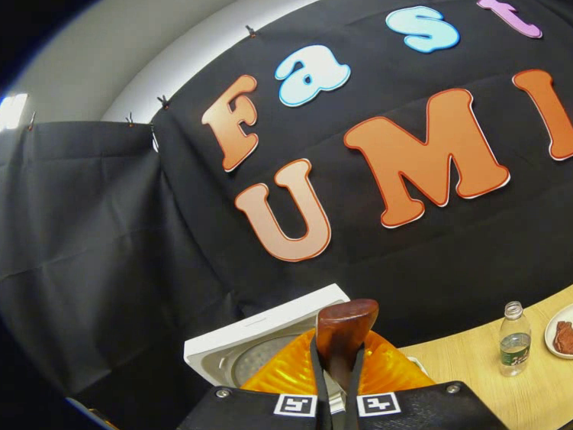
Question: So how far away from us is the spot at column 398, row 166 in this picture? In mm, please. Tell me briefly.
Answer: Looks like 544 millimeters.

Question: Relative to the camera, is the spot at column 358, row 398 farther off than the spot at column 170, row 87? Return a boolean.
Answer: false

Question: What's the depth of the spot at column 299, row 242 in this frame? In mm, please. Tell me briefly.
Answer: Around 737 millimeters.

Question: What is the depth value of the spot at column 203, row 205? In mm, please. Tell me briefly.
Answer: Approximately 912 millimeters.

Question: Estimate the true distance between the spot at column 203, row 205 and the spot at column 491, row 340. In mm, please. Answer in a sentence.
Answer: I'd say 1061 millimeters.

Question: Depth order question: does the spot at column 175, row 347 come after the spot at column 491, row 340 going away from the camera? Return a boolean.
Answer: true

